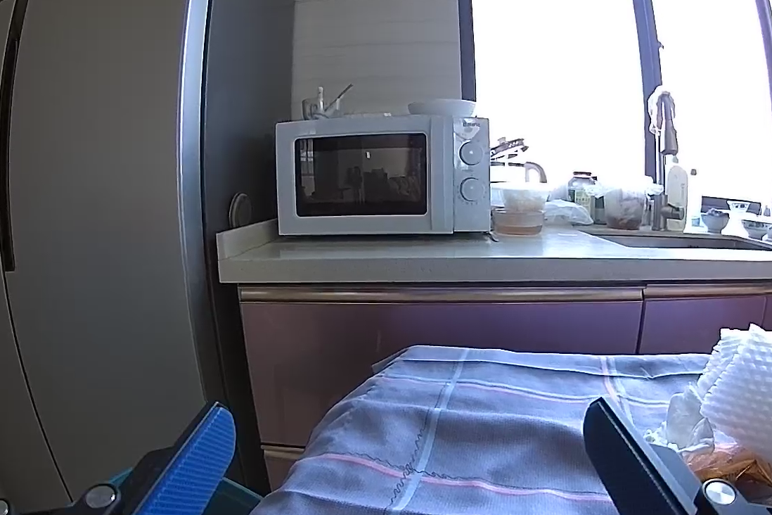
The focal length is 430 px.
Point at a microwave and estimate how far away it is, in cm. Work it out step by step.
Position in the image: (388, 174)
Edges: (277, 176), (489, 173)
Apparent span = √((489 - 277)² + (176 - 173)²) = 212 px
True span ≈ 44.7 cm
Distance from the camera = focal length × true span / apparent span = 430 × 44.7 / 212 = 90.7 cm
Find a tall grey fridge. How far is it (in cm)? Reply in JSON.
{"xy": [119, 59], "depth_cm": 54.0}
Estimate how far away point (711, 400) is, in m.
0.22
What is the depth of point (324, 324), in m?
0.72
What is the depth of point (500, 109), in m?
1.28
